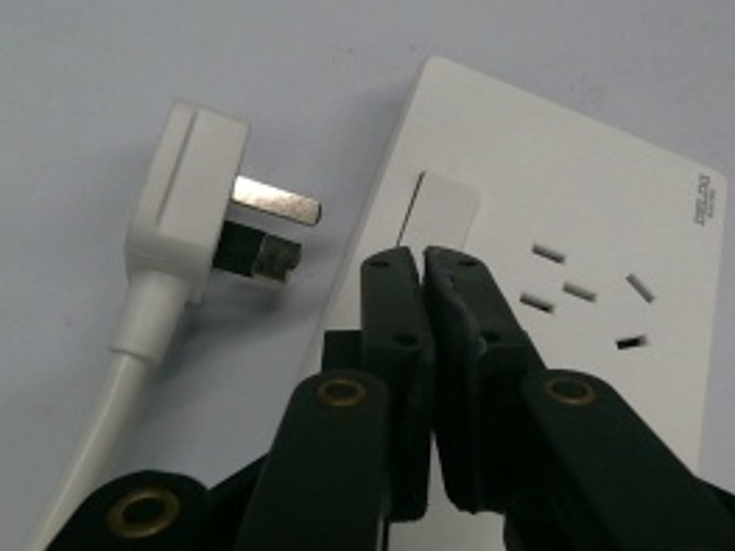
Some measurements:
Estimate the depth separation of the power strip seen at (607, 211) relative to the loose plug seen at (191, 197). Measure in mm. Answer in a sentence. The extra depth of the power strip seen at (607, 211) over the loose plug seen at (191, 197) is 25 millimeters.
Distance, the loose plug seen at (191, 197) to the power strip seen at (607, 211), in mm? Answer in a sentence. Between the loose plug seen at (191, 197) and the power strip seen at (607, 211), the distance is 94 millimeters.
Please identify which of the spot at (155, 110) and the spot at (412, 532) is nearest the camera. Answer in a sentence. Weighing the spot at (155, 110) against the spot at (412, 532) for camera distance, the nearer is the spot at (412, 532).
